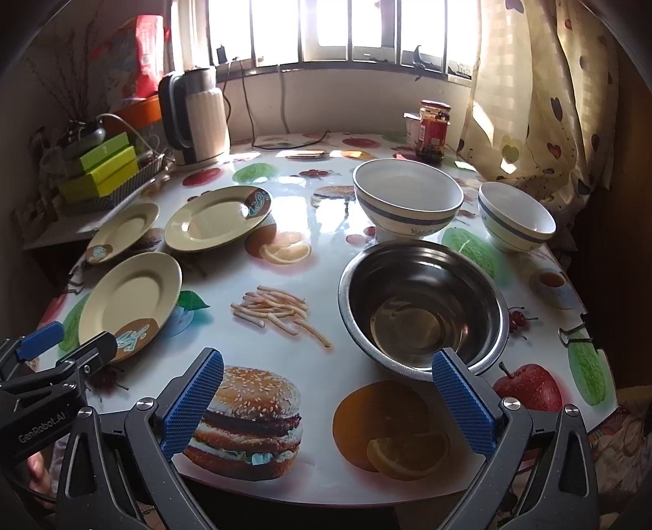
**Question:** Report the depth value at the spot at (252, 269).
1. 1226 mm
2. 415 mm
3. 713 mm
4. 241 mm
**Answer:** 4.

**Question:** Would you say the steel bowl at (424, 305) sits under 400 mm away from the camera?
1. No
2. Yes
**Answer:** 2.

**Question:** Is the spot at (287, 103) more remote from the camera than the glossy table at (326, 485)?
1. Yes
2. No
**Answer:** 1.

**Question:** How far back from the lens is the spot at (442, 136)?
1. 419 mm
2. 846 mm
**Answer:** 1.

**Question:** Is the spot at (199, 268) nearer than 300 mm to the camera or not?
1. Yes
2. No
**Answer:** 1.

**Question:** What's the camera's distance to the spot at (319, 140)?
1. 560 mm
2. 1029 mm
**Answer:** 1.

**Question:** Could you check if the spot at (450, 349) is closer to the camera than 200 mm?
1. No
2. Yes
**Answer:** 2.

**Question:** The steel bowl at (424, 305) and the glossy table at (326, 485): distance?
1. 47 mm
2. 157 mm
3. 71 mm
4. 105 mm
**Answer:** 2.

